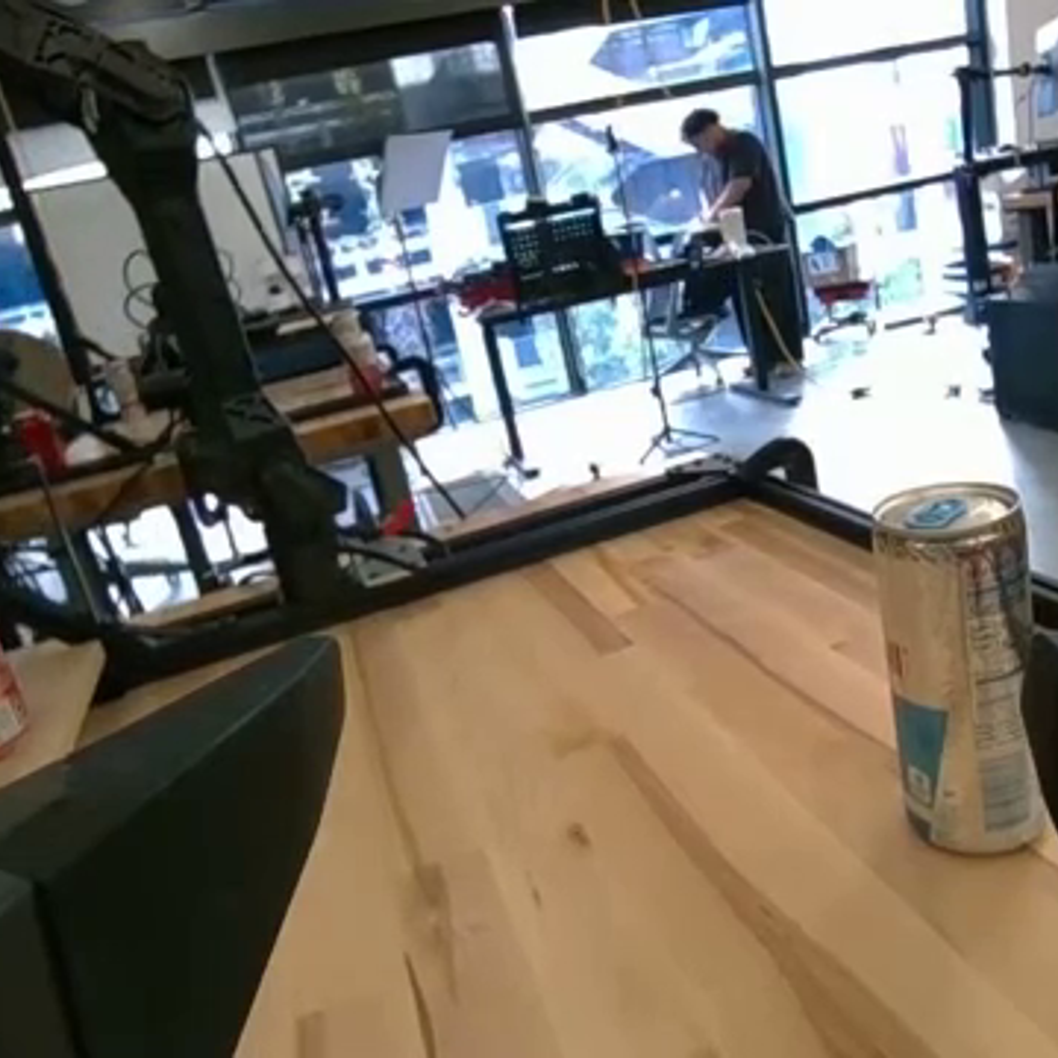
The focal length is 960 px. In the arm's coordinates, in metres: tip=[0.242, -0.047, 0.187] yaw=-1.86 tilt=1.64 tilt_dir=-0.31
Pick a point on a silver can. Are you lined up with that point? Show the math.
Silver can: at (950, 527)
Spot straight below the gripper: below the image
Error right in the image ≈ 0.095 m
Error up in the image ≈ 0.212 m
Image right, in the arm's axes = (cos(yaw), sin(yaw)) = (cos(-1.86), sin(-1.86)) = (-0.285, -0.958)
Image up, in the arm's axes = (-sin(yaw), cos(yaw)) = (0.958, -0.285)
Move = error right × image right + error up × image up = 0.095 × (-0.285, -0.958) + 0.212 × (0.958, -0.285) = (0.176, -0.151) m
New position = tip + move = (0.242, -0.047) + (0.176, -0.151) = (0.418, -0.198) m
Distance to move = √(0.176² + (-0.151)²) = 0.232 m
Lined up (within 0.02 m)? 0.232 ≥ 0.02, so no
